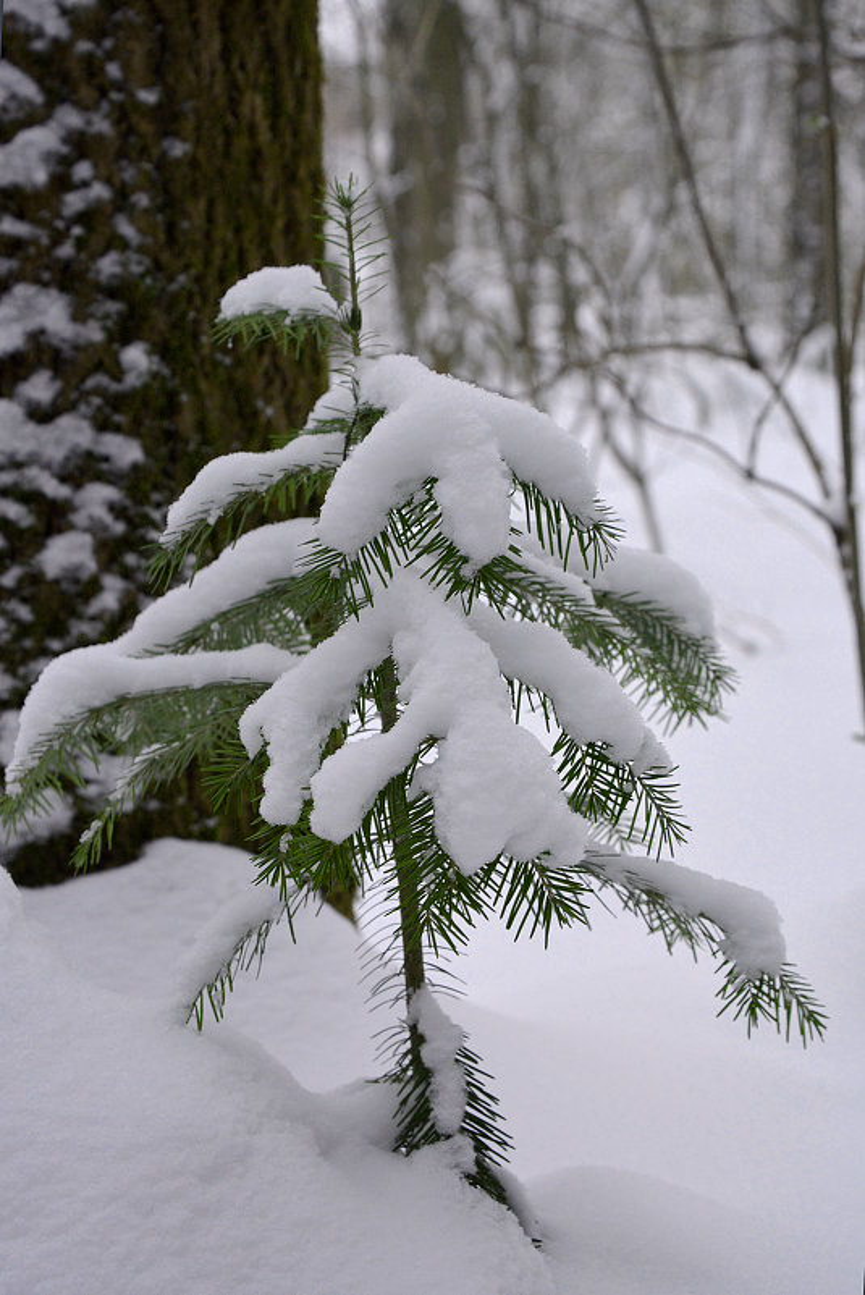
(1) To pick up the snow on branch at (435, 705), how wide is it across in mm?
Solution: 162 mm
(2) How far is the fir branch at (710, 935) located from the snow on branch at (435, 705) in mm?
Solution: 247 mm
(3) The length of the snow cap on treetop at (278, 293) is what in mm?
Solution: 60 mm
